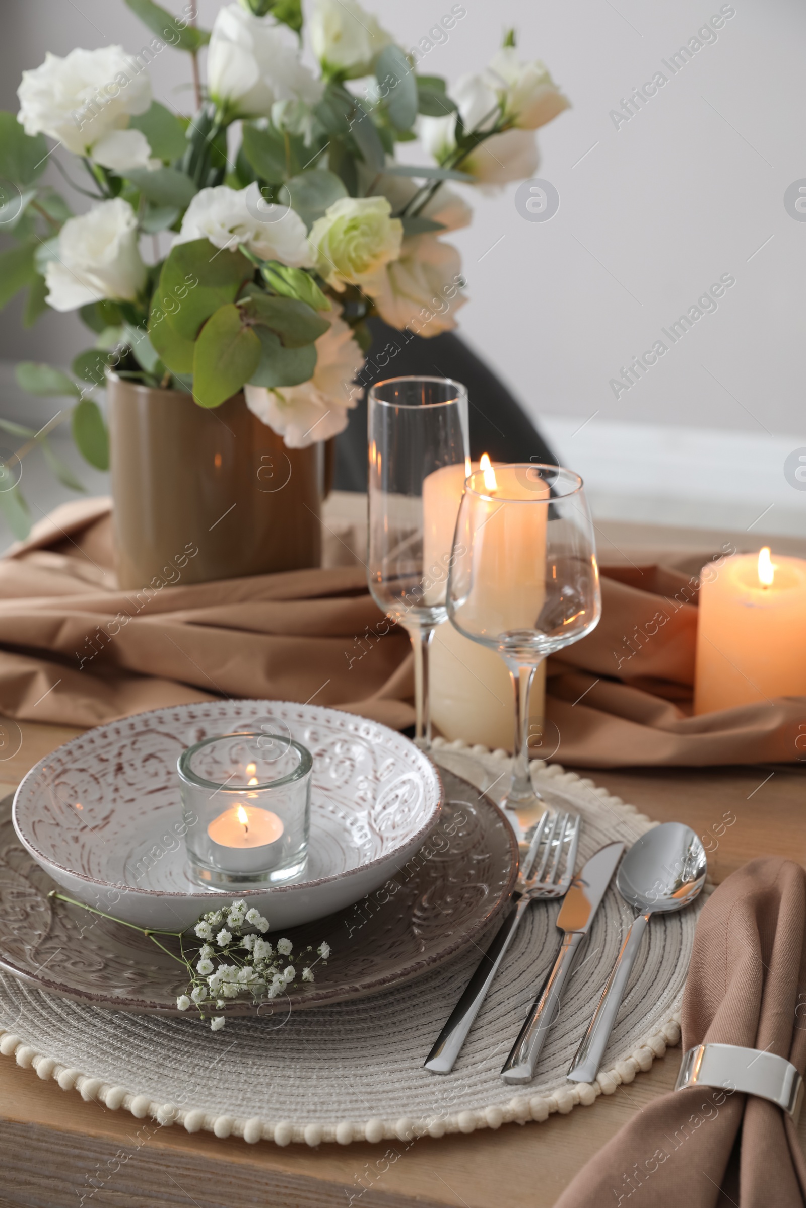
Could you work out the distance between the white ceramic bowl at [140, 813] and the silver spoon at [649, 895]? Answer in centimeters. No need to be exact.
26 centimeters
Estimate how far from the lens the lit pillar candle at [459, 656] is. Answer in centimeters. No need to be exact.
103 centimeters
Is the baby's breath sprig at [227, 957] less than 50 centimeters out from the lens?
no
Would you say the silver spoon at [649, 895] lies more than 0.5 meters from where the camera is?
yes
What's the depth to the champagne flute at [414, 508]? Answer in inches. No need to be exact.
37 inches
